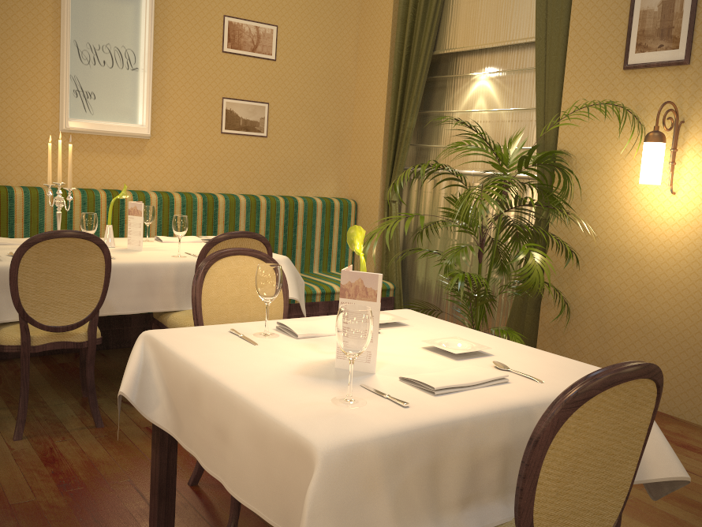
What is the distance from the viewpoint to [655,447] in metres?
1.89

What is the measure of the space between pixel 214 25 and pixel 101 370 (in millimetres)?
2943

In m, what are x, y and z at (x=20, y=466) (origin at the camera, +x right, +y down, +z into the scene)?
(-1.36, 0.83, 2.87)

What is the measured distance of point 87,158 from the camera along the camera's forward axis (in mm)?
5185

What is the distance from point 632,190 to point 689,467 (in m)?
1.69

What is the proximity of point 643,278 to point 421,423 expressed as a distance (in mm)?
3108

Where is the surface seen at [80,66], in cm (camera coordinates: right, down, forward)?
(-200, -145, 512)

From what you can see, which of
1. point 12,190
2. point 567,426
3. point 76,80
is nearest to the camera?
point 567,426

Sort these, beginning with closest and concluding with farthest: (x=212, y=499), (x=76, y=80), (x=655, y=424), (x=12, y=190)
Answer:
(x=655, y=424) < (x=212, y=499) < (x=12, y=190) < (x=76, y=80)

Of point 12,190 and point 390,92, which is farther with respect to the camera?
point 390,92

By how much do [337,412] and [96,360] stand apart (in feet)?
10.6

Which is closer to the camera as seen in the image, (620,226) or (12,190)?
(620,226)

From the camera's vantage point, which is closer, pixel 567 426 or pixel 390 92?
pixel 567 426

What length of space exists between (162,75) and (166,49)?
0.20m

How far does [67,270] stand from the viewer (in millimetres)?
3139

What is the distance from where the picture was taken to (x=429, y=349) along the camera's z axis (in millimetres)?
2210

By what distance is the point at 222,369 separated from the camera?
1.84 m

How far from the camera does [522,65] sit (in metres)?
5.21

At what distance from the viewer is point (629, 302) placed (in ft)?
14.1

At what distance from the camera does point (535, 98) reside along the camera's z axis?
484 centimetres

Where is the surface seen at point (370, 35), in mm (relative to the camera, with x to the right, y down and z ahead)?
(174, -2061, 6298)

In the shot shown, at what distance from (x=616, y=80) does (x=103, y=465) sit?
11.8 ft

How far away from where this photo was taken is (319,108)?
6.30m
